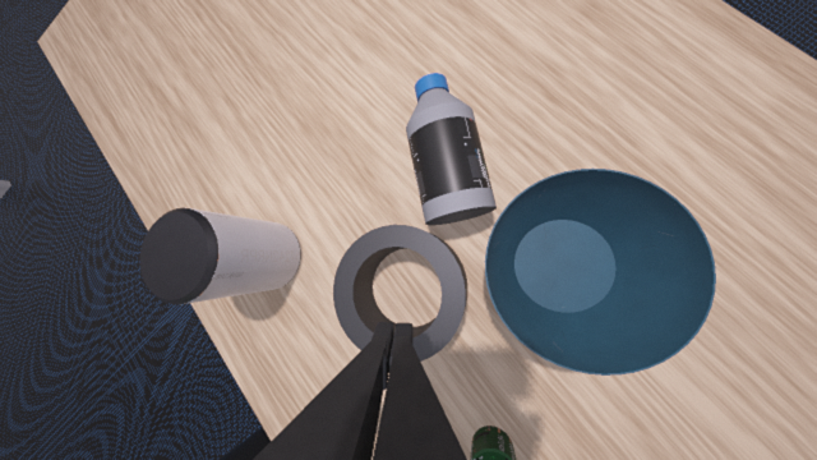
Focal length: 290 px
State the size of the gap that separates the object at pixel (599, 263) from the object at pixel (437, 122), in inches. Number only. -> 0.6
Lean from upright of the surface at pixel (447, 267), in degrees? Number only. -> 90
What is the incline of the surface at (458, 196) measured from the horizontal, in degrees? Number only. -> 6
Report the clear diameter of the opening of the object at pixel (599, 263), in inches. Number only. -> 5.1
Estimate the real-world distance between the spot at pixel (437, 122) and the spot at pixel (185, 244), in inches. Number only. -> 8.4
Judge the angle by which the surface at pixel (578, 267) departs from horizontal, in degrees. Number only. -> 0
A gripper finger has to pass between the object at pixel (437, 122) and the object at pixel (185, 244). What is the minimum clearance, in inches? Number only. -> 5.7
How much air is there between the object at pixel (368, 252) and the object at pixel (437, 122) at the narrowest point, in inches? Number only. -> 0.2
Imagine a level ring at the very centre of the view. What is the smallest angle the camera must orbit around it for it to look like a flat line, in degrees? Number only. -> 75
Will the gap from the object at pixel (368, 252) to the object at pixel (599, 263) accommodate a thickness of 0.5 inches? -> Yes.
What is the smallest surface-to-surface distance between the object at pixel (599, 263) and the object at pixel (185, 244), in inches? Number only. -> 7.5
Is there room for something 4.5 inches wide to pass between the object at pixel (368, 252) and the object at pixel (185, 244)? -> No.
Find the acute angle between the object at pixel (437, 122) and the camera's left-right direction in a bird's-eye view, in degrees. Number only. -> 78
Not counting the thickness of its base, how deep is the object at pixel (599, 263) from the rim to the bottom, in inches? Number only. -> 2.5
